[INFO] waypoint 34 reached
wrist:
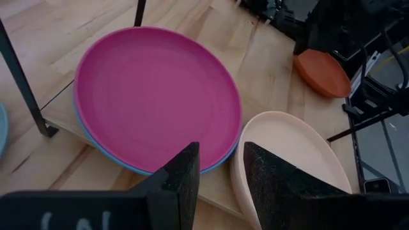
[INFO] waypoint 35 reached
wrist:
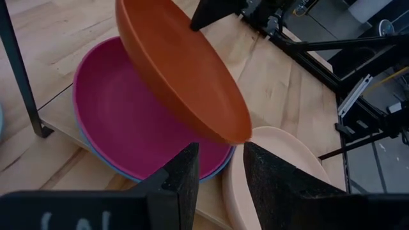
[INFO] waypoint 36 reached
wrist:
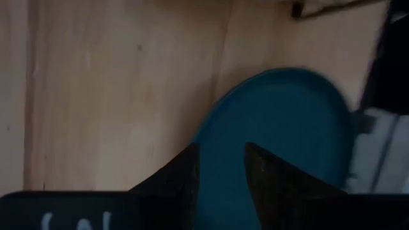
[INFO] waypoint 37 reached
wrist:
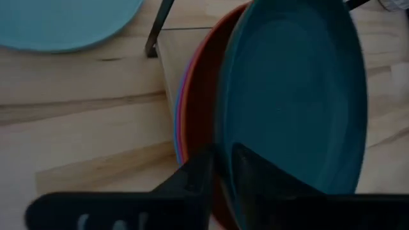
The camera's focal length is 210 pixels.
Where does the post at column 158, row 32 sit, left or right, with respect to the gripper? left
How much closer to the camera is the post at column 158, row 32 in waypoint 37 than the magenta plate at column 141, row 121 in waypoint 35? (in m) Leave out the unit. 0.074
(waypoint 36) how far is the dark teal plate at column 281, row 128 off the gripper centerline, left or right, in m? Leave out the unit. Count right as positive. +0.069
